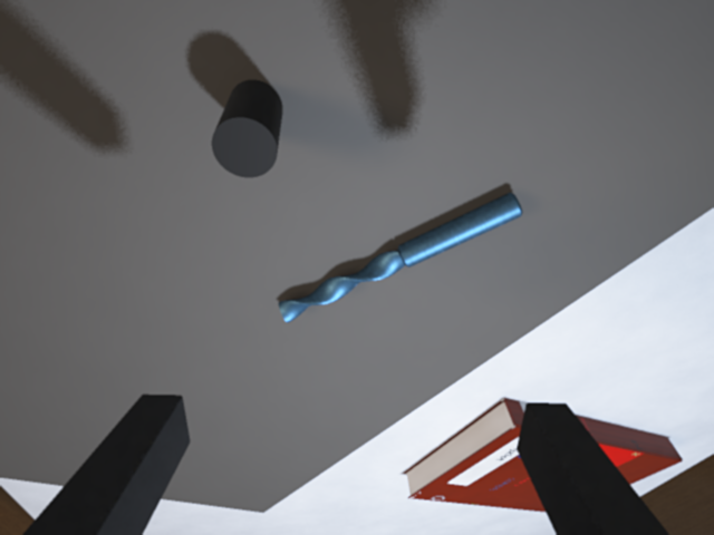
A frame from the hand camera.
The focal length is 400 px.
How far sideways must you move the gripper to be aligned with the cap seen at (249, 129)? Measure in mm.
28 millimetres left
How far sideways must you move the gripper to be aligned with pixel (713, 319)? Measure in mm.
214 millimetres right
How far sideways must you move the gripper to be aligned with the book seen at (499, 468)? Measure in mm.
111 millimetres right
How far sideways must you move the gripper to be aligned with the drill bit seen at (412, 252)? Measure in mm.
23 millimetres right
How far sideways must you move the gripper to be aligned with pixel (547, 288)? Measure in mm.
98 millimetres right
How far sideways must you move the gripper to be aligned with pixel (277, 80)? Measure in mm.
25 millimetres left
